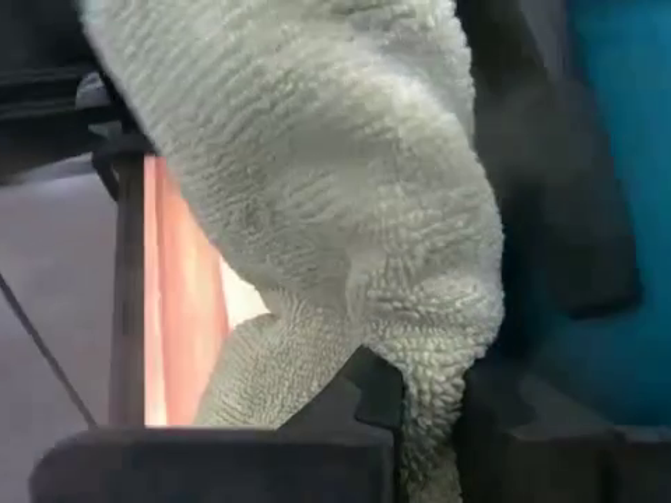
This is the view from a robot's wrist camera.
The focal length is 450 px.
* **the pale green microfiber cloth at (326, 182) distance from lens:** 8.5 centimeters.
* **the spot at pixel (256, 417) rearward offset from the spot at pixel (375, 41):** 2.9 centimeters.
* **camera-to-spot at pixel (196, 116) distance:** 8.5 centimeters.
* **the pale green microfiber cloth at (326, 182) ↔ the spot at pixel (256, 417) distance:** 5.9 centimeters.
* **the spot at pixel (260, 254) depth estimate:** 9.8 centimeters.
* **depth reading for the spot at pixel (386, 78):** 7.8 centimeters.
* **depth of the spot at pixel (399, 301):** 8.0 centimeters.
